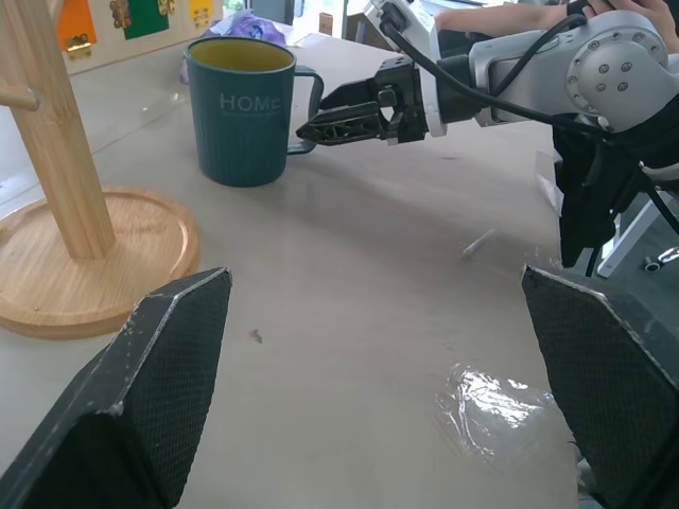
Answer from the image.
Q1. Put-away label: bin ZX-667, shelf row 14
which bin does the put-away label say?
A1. The label says bin ZX-667.

Q2. Find the depth of pixel (164, 483). (in metres)
A2. 0.06

Q3. Which is nearest the camera out of pixel (212, 374) and the mug located at (243, 107)?
A3. pixel (212, 374)

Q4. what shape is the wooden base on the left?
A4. round, a flat disc

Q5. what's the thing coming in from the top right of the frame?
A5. a white and black robot arm

Q6. Given pixel (568, 481) and pixel (375, 269), return the one farther from the camera.
A6. pixel (375, 269)

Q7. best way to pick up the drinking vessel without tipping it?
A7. grip the handle, keep it upright

